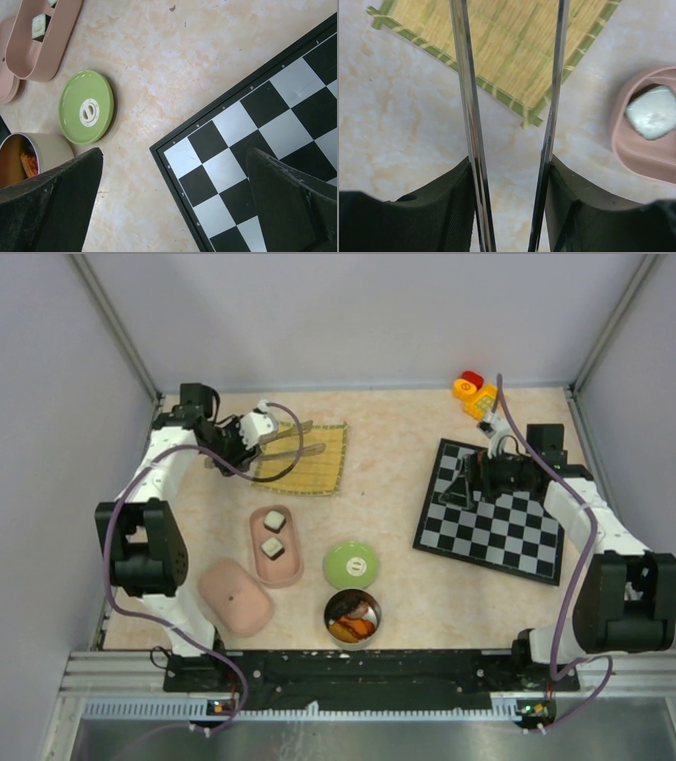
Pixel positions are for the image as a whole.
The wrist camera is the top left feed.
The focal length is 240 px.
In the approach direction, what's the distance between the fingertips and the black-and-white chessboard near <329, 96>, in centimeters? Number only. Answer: 7.3
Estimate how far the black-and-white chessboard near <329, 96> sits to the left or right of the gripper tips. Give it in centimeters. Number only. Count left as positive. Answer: -13.7
